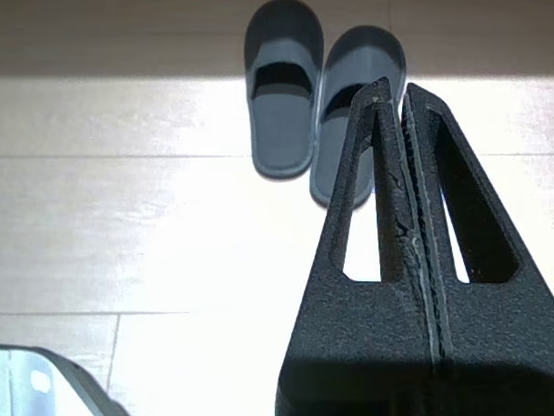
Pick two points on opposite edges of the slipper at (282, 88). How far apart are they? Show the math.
True size ≈ 9.5 cm
Opposite edges: (246, 88), (317, 88)
Size in the image = 317 - 246 = 71 px
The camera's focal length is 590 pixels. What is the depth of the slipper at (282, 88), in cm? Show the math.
Distance = focal length · true size / size in the image = 590 · 9.5 / 71 = 78.9 cm
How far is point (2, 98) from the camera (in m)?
0.783
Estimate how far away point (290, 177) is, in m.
0.745
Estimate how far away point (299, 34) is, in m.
0.788
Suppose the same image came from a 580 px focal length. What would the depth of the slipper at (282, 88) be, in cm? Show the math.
Distance = focal length · true size / size in the image = 580 · 9.5 / 71 = 77.6 cm
